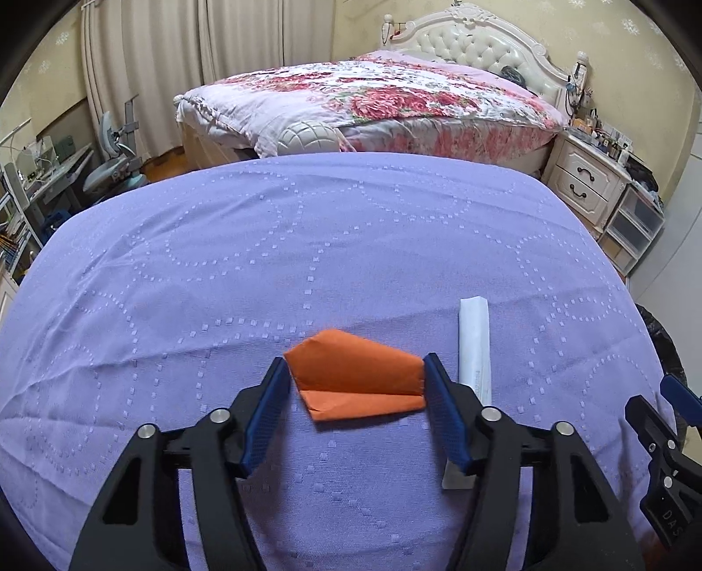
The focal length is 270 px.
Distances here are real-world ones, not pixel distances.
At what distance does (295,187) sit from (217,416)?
0.20 meters

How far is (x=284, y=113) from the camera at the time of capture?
1.192ft

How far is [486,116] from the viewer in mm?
597

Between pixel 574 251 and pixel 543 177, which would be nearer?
pixel 574 251

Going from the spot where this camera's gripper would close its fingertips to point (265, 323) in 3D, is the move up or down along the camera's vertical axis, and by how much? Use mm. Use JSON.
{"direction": "up", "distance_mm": 20}

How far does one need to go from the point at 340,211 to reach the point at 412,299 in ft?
0.30

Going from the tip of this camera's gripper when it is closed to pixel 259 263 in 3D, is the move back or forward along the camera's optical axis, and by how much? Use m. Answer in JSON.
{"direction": "forward", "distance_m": 0.033}

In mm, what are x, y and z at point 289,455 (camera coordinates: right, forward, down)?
(-27, 97, 68)

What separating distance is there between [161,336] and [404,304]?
14.4 centimetres

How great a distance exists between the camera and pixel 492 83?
41.64 inches

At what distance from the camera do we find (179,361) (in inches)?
4.72

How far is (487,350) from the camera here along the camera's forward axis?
115 millimetres

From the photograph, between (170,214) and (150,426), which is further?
(170,214)

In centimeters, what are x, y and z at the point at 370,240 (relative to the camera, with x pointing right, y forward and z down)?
(1.1, 17.8, -3.6)

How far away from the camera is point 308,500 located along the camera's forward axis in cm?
8.5

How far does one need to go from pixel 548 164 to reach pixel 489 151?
0.95 meters

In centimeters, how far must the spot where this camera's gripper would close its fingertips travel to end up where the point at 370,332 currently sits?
1.9

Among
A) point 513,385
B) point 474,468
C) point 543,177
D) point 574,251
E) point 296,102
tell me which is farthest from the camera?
point 543,177

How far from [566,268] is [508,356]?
11.3cm

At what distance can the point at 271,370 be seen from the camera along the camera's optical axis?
104 mm

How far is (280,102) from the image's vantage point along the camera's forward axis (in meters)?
0.39

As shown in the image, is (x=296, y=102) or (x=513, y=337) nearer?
(x=513, y=337)

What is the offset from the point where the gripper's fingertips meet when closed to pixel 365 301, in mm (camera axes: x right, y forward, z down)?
(6, 17, -31)

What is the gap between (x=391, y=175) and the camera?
0.23 metres

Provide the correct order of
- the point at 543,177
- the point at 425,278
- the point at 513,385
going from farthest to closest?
the point at 543,177 > the point at 425,278 > the point at 513,385

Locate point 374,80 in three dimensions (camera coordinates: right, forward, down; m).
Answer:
(0.061, 0.647, -0.674)

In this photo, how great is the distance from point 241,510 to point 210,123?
82.2cm
